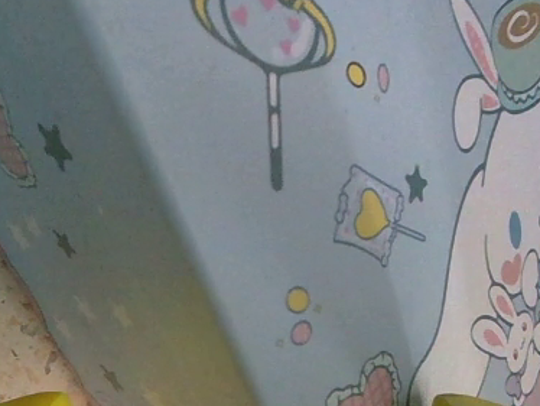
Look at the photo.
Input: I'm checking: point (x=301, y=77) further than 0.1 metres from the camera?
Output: no
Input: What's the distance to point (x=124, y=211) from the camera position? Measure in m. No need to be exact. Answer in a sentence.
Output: The camera is separated from point (x=124, y=211) by 0.06 metres.
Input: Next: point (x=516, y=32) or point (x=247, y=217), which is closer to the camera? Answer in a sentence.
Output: When point (x=516, y=32) and point (x=247, y=217) are compared by distance to the camera, the closer is point (x=247, y=217).
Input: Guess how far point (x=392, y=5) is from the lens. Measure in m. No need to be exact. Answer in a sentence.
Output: As far as I can tell, point (x=392, y=5) is 0.08 metres from the camera.
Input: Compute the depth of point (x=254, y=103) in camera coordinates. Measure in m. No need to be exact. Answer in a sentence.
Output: From the viewpoint of this photo, point (x=254, y=103) is 0.06 metres away.
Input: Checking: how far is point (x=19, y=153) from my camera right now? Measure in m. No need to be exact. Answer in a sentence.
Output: The camera's distance to point (x=19, y=153) comes out to 0.08 metres.
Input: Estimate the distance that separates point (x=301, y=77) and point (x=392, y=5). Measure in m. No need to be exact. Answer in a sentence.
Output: As the crow flies, point (x=301, y=77) to point (x=392, y=5) is 0.02 metres.
